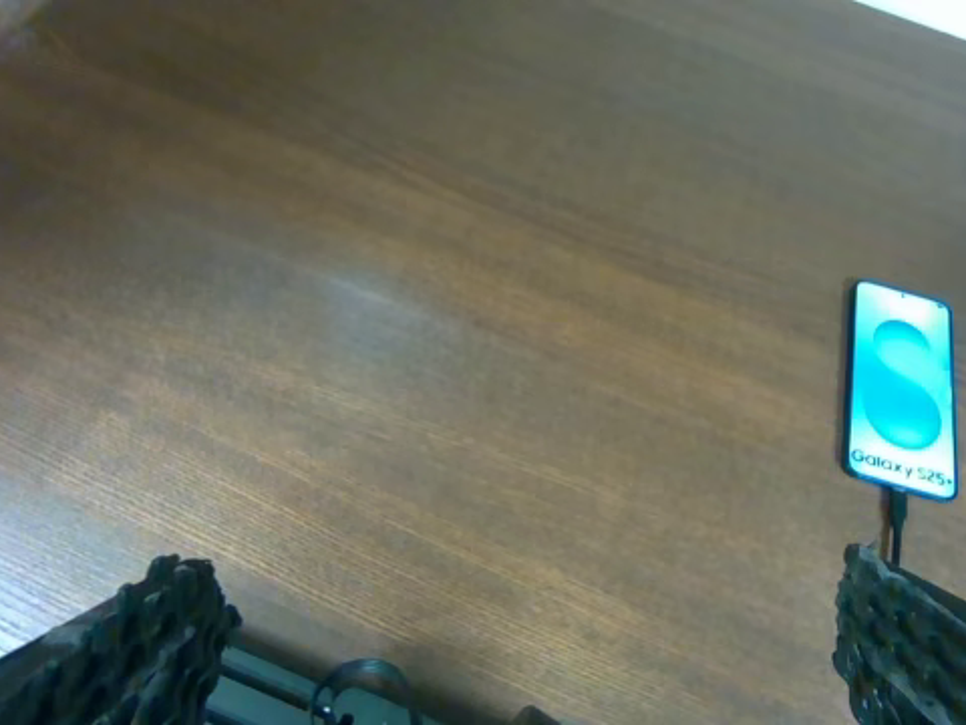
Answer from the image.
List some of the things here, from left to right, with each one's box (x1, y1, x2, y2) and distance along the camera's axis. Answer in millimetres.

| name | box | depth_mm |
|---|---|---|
| smartphone | [843, 280, 958, 501] | 443 |
| black cable | [888, 491, 908, 566] | 423 |

